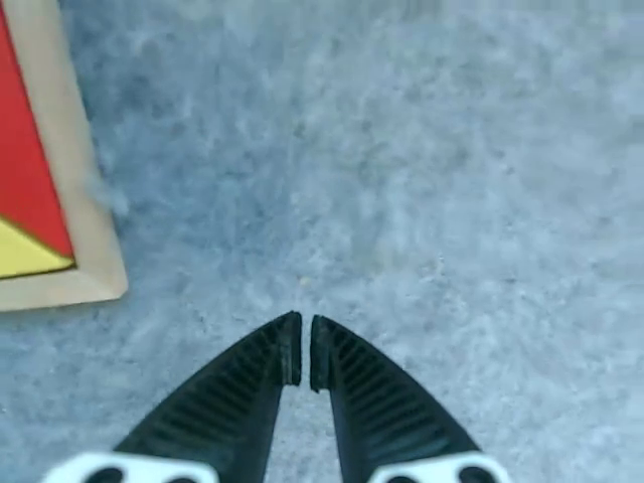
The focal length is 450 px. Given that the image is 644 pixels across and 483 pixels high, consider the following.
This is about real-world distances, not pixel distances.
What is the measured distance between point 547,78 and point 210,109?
0.099 m

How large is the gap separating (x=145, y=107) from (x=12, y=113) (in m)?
0.034

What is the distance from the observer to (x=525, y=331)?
0.150 m

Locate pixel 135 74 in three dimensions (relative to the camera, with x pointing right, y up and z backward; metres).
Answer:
(-0.057, 0.048, -0.131)

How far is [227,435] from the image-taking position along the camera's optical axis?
8.4 centimetres

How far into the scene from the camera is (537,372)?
15.4 centimetres

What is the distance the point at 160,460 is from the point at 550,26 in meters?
0.143

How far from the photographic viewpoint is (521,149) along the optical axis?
137 mm

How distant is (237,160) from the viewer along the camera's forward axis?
0.451ft

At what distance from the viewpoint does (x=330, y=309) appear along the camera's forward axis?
0.488 feet

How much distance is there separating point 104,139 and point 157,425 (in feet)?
0.297

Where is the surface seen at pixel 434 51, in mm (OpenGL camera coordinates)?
(29, 54, -130)

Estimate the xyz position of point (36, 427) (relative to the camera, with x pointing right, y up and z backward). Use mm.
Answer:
(-104, -65, -158)

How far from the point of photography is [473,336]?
151 millimetres

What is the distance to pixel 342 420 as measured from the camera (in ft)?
0.308

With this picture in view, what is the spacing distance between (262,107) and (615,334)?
13.5 centimetres

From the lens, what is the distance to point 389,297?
0.485ft

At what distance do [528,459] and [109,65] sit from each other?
18.7 centimetres
